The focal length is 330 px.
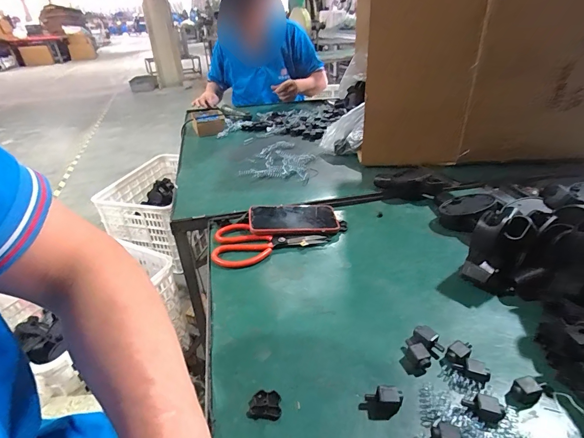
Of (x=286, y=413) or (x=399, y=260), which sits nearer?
(x=286, y=413)

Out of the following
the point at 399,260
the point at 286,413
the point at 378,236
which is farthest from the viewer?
the point at 378,236

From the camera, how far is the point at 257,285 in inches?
19.15

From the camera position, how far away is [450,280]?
484 mm

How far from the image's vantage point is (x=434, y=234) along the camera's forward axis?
0.590 m

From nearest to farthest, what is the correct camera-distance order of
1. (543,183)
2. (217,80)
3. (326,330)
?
(326,330) < (543,183) < (217,80)

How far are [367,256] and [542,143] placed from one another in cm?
57.3

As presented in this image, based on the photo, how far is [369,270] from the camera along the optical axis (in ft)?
1.703

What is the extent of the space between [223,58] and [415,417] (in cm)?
141.8

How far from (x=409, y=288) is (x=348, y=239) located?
0.463 ft

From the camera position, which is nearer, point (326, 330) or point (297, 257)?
point (326, 330)

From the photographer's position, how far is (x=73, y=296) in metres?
0.234

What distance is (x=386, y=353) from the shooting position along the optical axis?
39.1 centimetres

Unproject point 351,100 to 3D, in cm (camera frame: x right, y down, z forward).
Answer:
(21.1, -41.6, 116.4)

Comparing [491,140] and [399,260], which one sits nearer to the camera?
[399,260]

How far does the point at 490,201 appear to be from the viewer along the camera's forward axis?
597 mm

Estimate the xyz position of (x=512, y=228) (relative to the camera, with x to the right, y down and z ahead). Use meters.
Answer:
(0.287, 0.012, 0.431)

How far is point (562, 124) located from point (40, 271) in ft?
3.096

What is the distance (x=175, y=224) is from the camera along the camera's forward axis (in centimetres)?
64.1

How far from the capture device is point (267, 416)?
13.08 inches

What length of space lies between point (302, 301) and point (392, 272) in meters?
0.154

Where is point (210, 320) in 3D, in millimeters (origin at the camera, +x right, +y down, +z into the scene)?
(-108, 135, 436)

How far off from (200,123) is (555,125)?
964mm
